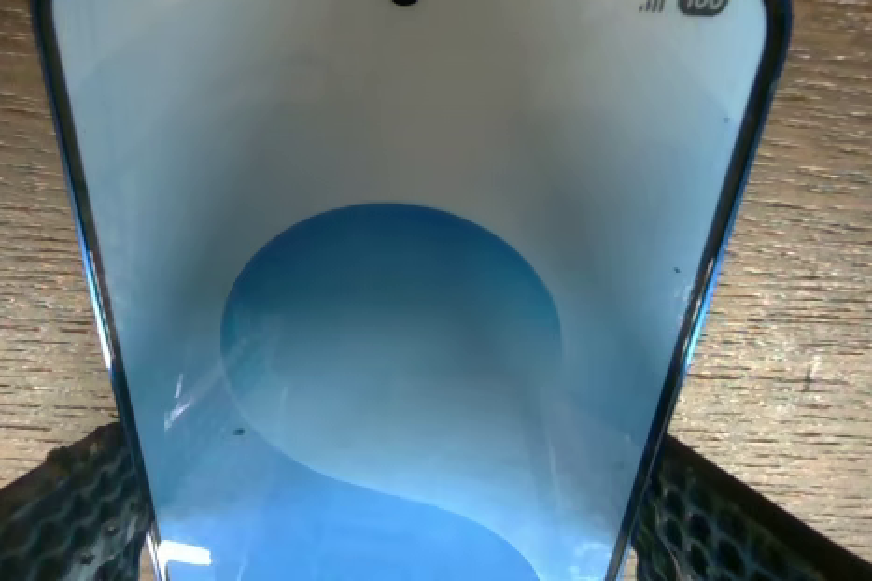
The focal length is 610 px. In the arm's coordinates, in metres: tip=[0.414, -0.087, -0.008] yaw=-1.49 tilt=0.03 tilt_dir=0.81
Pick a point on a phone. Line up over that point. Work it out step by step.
Phone: at (400, 189)
Going straight down, the gripper lands at: (394, 460)
Offset right in the picture: about 0.001 m
Offset up in the picture: about 0.048 m
Picture right, in the arm's axes = (cos(yaw), sin(yaw)) = (cos(-1.49), sin(-1.49)) = (0.081, -0.997)
Picture up, in the arm's axes = (-sin(yaw), cos(yaw)) = (0.997, 0.081)
Move = offset right * picture right + offset up * picture up = 0.001 * (0.081, -0.997) + 0.048 * (0.997, 0.081) = (0.048, 0.003) m
Target = tip + move = (0.414, -0.087) + (0.048, 0.003) = (0.462, -0.084) m
Length of the move = sqrt(0.048^2 + 0.003^2) = 0.048 m
Lined up to begin with (within 0.02 m)? 0.048 >= 0.02, so no
